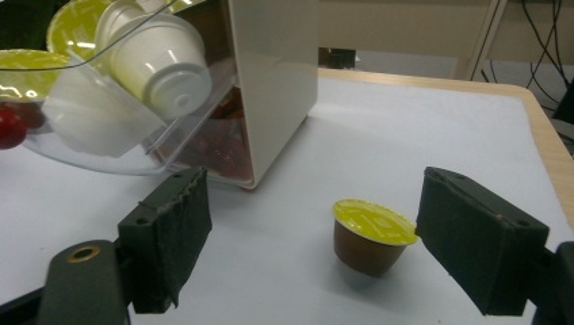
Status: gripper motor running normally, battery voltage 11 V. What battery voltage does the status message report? The battery voltage is reported as 11 V.
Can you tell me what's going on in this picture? An open gripper is positioned around a small brown cup with a shiny lid on a white table, next to a clear-fronted holder with more small cups.
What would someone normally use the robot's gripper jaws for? They are used for grasping and holding objects.
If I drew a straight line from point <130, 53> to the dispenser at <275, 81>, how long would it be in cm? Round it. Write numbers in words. eleven centimetres
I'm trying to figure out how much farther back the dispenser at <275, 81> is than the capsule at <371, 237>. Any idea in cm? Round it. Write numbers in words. six centimetres
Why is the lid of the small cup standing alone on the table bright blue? It isn't blue; it's yellow-green.
